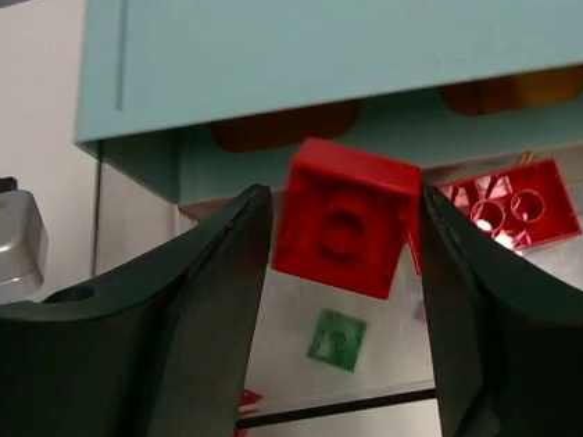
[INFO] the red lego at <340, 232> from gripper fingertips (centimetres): 1.1
